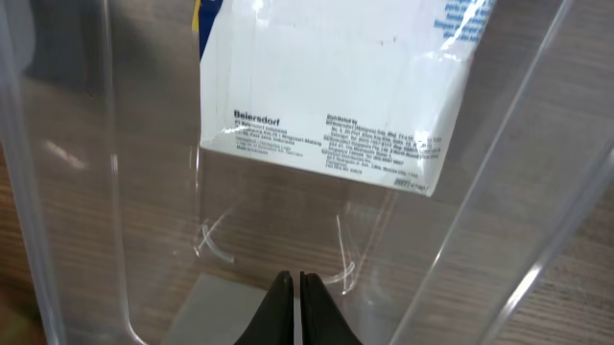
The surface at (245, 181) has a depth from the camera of 0.186 m.
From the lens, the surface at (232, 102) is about 0.096 m away.
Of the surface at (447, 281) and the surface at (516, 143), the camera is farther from the surface at (447, 281).
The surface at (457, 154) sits 0.165 m from the camera.
